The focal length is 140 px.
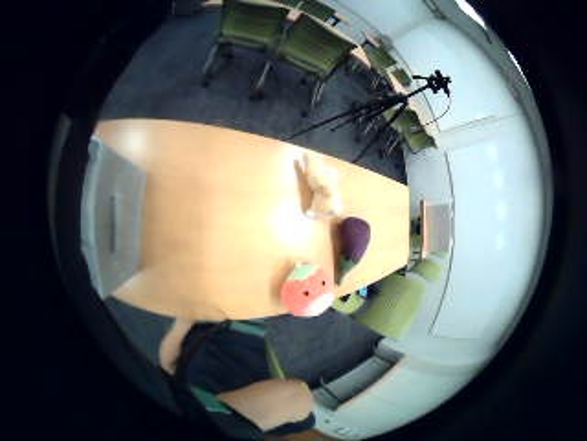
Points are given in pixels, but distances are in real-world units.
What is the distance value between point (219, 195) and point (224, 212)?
0.118 ft

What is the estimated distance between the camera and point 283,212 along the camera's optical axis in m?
0.324

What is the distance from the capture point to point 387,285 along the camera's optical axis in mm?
861

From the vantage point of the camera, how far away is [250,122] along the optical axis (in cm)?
99.3

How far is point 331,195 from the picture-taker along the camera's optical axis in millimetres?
313

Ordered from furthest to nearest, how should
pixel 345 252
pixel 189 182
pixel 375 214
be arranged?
pixel 375 214
pixel 345 252
pixel 189 182

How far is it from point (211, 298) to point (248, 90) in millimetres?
1545

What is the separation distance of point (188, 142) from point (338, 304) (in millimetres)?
1112

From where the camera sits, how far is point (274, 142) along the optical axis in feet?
1.039

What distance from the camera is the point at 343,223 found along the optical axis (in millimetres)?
368

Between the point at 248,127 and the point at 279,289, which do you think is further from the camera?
the point at 248,127

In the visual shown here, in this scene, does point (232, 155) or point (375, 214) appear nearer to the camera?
point (232, 155)

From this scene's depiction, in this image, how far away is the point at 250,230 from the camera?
288mm

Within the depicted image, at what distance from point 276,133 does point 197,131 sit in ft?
3.278

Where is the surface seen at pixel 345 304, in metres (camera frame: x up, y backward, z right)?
(-0.657, -0.842, 0.341)

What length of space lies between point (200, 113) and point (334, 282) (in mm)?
1426

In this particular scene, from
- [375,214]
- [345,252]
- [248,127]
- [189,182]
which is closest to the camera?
[189,182]

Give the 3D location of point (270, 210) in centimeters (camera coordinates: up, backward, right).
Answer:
(0.4, -31.0, -6.2)

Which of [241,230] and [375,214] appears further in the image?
[375,214]

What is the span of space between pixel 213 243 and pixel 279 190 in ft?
0.613

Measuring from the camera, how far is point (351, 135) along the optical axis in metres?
1.536

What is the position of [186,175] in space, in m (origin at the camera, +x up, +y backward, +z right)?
(0.075, -0.227, -0.228)

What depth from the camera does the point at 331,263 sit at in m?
0.386
